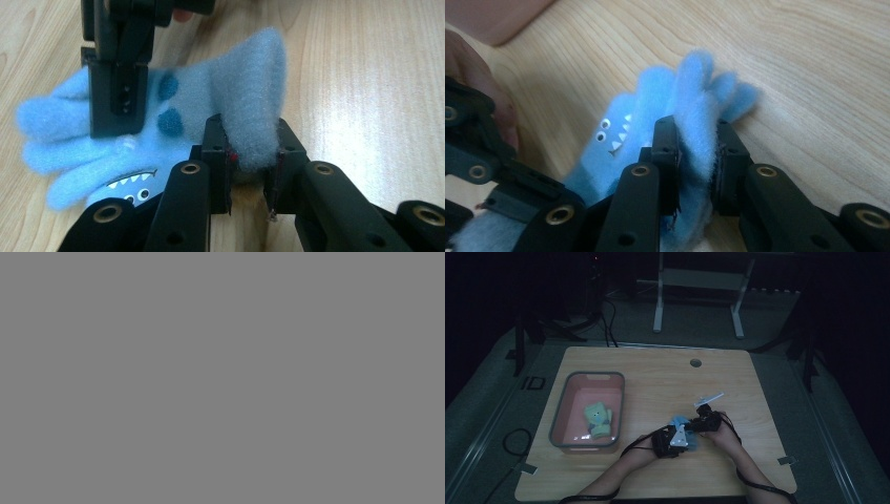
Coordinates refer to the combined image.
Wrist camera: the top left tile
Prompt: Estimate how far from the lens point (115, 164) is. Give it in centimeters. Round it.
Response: The camera is 9 centimeters from point (115, 164).

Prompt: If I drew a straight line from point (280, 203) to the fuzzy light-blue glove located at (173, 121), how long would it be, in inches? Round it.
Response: My estimate is 2 inches.

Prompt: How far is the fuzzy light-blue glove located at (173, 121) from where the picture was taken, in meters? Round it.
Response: Estimated at 0.10 meters.

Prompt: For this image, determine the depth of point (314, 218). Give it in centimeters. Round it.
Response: Around 7 centimeters.

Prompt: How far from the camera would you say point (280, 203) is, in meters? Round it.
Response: Approximately 0.08 meters.

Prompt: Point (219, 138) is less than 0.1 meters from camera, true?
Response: Yes

